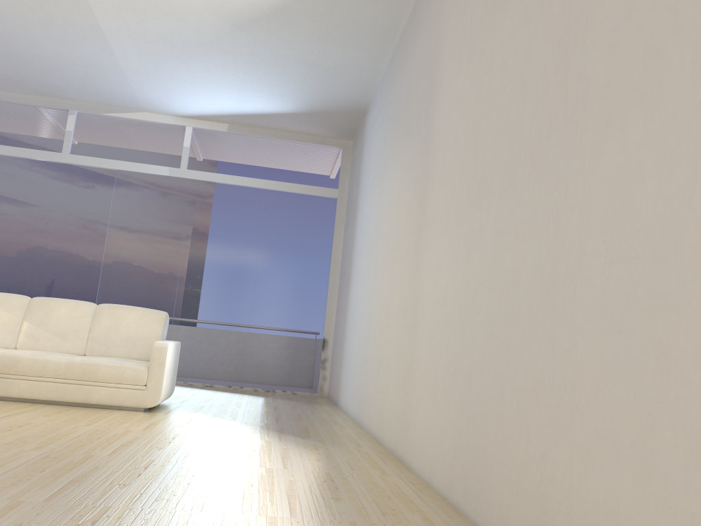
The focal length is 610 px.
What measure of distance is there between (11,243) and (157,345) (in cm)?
893

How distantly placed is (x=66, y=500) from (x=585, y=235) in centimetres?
203

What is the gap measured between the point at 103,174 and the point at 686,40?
1372cm

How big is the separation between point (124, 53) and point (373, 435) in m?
4.85

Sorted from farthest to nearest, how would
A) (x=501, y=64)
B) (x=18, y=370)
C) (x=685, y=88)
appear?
(x=18, y=370), (x=501, y=64), (x=685, y=88)

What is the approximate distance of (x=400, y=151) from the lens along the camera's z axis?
4.93 metres

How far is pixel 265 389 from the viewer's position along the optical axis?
8033 millimetres

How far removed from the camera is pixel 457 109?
339cm

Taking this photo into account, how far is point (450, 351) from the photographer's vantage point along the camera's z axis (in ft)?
9.87

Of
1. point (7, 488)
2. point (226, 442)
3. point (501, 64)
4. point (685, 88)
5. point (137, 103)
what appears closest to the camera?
point (685, 88)

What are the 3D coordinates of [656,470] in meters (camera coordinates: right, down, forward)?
(0.70, 0.47, 1.39)

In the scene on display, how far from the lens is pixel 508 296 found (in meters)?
2.36

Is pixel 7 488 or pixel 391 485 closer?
pixel 7 488

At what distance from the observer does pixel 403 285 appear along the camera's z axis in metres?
4.25

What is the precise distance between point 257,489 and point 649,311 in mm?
1865

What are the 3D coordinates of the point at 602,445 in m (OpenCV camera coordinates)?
(0.67, 0.48, 1.61)

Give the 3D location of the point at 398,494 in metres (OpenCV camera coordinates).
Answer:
(0.22, 1.08, 2.82)

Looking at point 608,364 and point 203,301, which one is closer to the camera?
point 608,364

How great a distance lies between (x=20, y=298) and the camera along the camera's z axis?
17.9 ft

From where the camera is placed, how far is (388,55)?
605 cm

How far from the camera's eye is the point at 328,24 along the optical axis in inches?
220

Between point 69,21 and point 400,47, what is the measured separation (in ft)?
10.8
